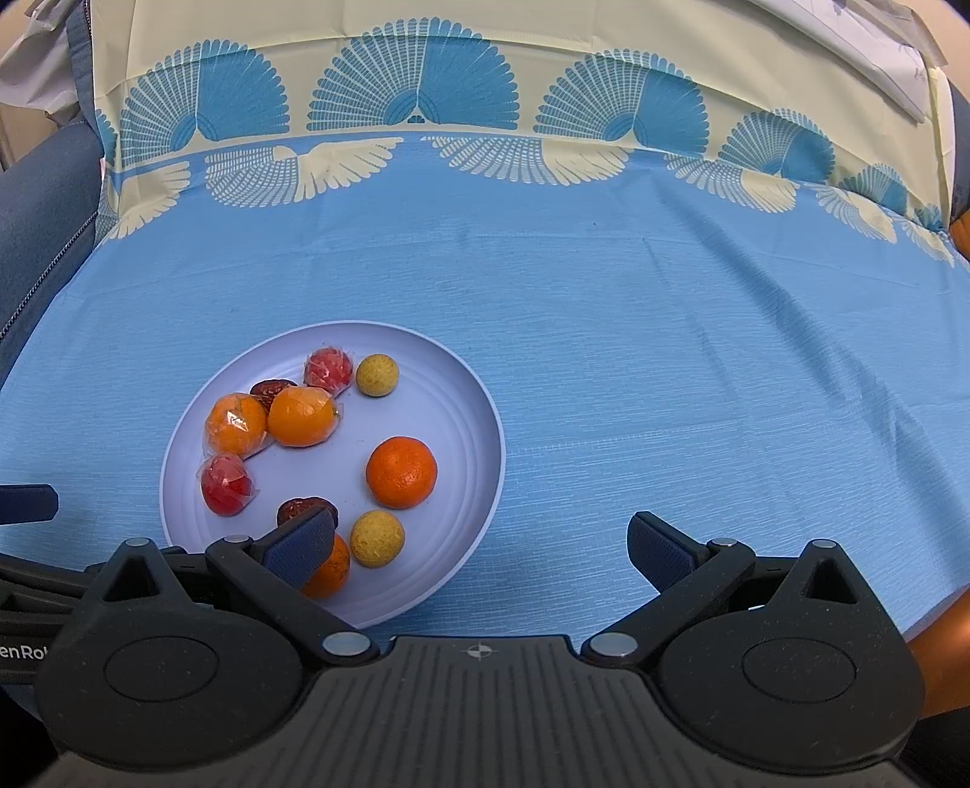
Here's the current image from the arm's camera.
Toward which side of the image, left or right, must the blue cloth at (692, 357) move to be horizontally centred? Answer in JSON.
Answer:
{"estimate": "left"}
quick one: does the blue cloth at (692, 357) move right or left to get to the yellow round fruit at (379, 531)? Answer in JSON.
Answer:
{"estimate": "left"}
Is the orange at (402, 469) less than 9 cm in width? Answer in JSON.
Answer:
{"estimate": true}
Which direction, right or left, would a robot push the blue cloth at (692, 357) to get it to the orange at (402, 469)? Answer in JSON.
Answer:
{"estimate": "left"}
